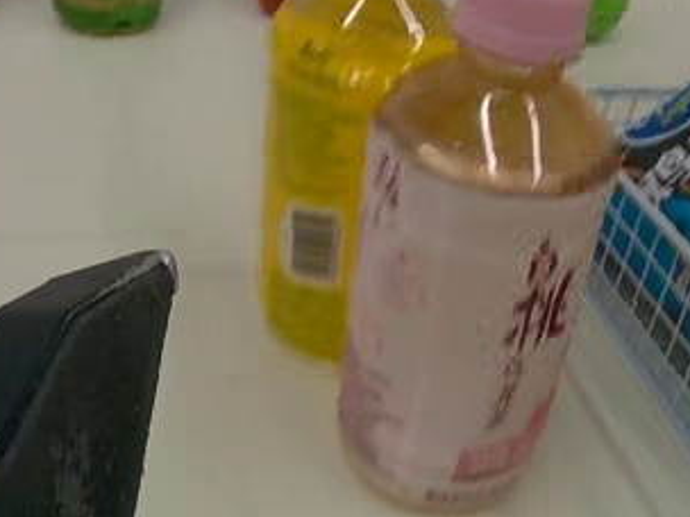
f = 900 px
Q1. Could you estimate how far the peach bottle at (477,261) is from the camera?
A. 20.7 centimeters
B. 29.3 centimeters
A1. A

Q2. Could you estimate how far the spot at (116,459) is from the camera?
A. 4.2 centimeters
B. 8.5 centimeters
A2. B

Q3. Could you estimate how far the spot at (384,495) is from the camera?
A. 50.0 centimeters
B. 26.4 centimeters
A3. B

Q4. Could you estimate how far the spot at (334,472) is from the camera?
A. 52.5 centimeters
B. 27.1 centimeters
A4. B

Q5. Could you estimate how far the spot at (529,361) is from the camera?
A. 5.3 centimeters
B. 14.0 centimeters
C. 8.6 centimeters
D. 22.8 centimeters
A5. D

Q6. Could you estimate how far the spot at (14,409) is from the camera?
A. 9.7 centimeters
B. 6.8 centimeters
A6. B

